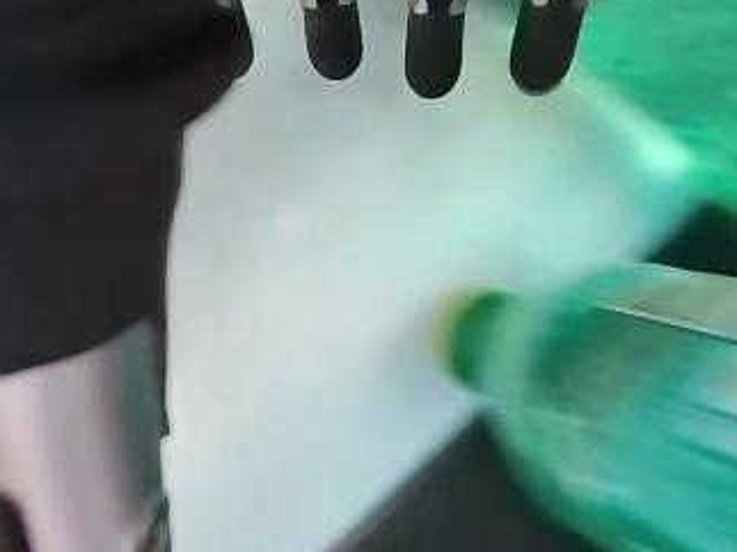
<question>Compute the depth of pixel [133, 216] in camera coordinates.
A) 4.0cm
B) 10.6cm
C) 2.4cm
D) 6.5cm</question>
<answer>D) 6.5cm</answer>
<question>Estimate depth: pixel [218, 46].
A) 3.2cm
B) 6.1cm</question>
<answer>B) 6.1cm</answer>
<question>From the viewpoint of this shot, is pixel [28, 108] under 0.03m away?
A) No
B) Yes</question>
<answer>A) No</answer>
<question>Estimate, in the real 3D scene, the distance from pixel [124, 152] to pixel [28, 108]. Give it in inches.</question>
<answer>0.3in</answer>
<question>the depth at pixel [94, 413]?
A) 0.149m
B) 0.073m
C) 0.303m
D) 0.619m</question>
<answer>B) 0.073m</answer>
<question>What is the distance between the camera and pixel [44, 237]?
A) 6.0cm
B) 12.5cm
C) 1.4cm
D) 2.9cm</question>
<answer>A) 6.0cm</answer>
